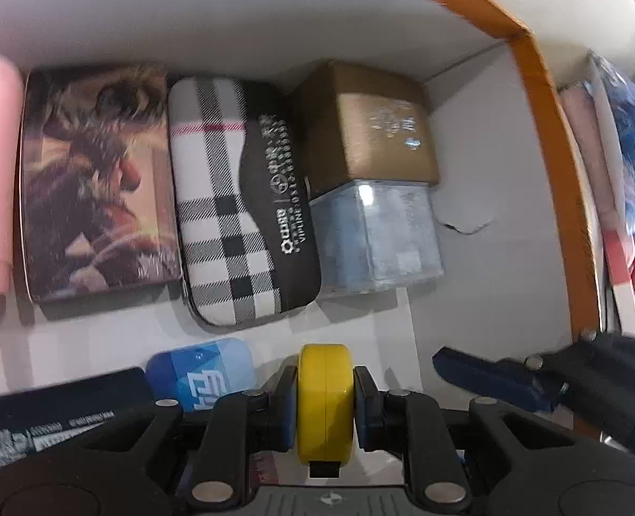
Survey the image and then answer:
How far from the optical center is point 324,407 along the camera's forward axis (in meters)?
0.114

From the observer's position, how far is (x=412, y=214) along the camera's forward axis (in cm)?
16.3

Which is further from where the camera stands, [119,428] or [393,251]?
[393,251]

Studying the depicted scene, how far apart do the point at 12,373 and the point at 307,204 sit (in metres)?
0.129

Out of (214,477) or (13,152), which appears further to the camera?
(13,152)

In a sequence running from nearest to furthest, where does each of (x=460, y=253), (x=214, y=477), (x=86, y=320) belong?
(x=214, y=477)
(x=86, y=320)
(x=460, y=253)

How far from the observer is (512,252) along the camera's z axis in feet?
0.542

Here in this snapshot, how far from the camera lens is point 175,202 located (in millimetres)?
131

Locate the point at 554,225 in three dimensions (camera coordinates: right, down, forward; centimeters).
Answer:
(10.0, -1.6, 14.9)

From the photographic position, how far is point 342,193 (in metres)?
0.156

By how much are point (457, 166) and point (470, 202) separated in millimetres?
18

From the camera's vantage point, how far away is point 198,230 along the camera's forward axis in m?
0.132

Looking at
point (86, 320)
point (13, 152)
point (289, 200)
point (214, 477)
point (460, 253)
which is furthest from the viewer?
point (460, 253)

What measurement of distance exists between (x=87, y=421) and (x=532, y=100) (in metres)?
0.206

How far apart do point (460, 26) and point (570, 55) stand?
0.533 m

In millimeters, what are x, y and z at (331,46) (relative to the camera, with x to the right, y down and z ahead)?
(5, -84, 144)

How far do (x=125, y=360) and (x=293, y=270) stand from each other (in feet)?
0.232

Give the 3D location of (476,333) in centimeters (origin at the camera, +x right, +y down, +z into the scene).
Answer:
(7.7, 3.6, 18.1)

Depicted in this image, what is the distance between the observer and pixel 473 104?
0.555 feet

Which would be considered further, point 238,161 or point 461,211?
point 461,211

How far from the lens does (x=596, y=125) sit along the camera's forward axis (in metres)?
0.507

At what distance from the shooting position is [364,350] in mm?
188

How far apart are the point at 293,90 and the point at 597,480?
0.177 meters
